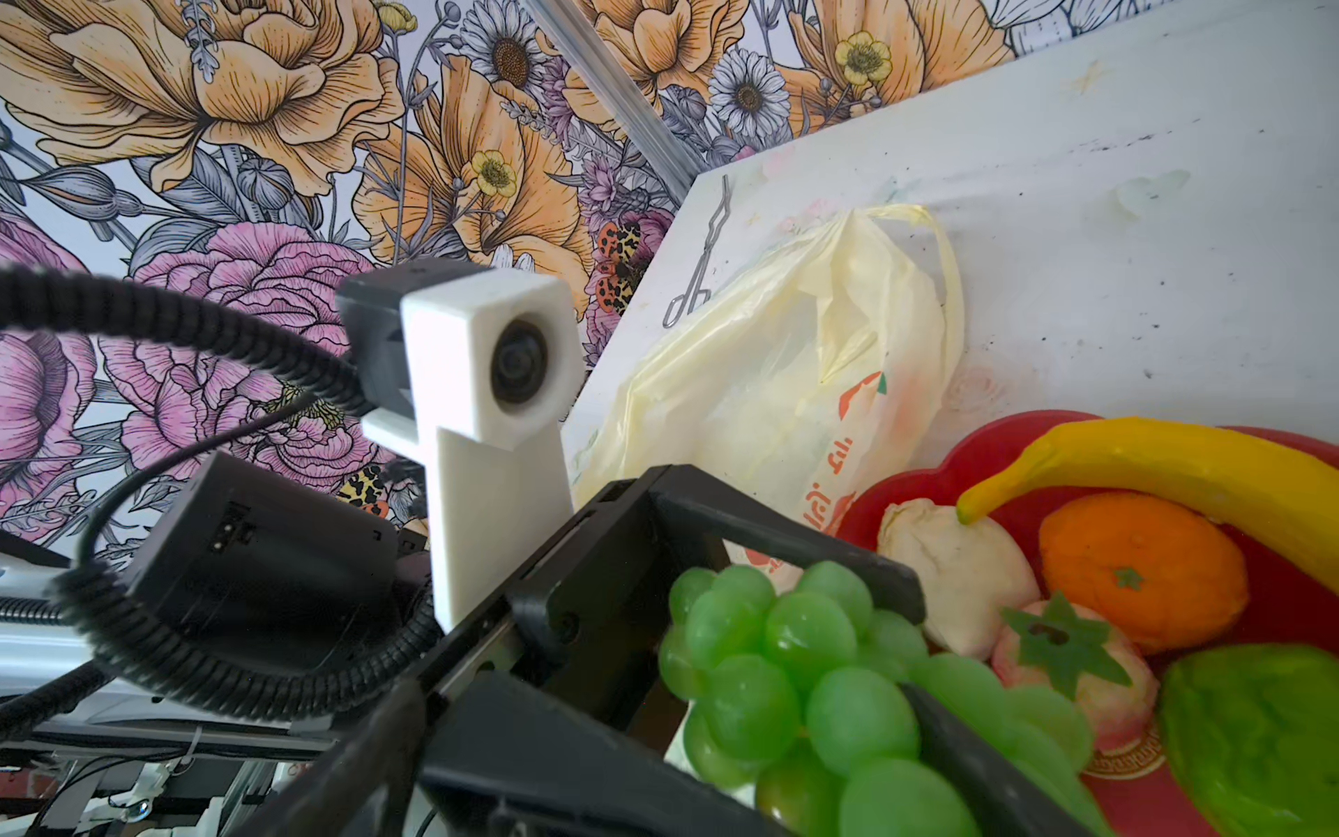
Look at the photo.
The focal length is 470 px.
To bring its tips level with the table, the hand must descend 26 cm.
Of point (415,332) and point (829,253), point (829,253) is lower.
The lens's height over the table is 33 cm.
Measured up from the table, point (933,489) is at 4 cm.
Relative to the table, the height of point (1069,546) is 6 cm.
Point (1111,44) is 0 cm above the table.
